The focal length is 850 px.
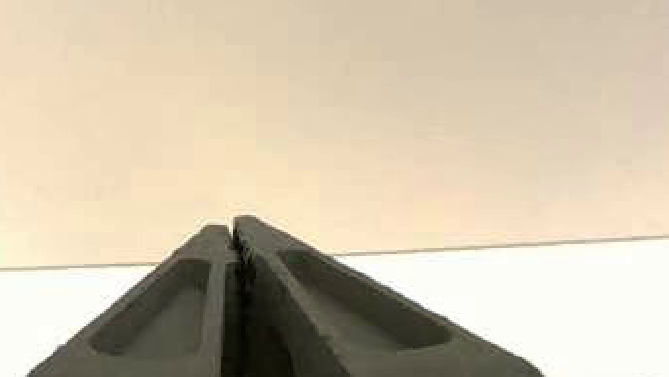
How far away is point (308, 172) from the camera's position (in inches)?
20.47

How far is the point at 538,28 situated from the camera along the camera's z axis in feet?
1.605

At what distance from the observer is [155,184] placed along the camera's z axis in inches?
19.94

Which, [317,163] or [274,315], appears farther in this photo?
[317,163]

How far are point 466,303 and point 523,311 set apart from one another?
3.2cm

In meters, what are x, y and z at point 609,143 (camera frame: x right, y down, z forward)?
(0.160, -0.028, 0.542)

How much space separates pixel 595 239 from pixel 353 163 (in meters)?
0.171

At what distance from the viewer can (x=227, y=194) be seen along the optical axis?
1.703ft

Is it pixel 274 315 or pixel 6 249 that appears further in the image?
pixel 6 249

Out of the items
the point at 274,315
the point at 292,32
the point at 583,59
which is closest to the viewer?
the point at 274,315

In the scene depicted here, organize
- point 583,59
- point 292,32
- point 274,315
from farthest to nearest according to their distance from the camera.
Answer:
point 583,59
point 292,32
point 274,315

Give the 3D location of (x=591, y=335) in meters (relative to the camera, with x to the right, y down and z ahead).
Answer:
(0.140, 0.081, 0.519)

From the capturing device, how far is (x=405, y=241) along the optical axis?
56.3 centimetres

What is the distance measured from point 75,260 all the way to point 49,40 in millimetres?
155

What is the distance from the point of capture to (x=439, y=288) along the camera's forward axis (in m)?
0.542

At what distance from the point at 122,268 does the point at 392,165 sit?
180mm

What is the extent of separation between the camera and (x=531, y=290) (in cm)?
54.7

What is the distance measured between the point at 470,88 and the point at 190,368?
1.426 ft

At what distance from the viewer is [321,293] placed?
10.8 cm

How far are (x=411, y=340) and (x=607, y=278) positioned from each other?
48.8cm

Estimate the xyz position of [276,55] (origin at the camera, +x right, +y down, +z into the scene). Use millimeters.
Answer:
(-33, -74, 471)

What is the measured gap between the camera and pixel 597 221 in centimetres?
57.5
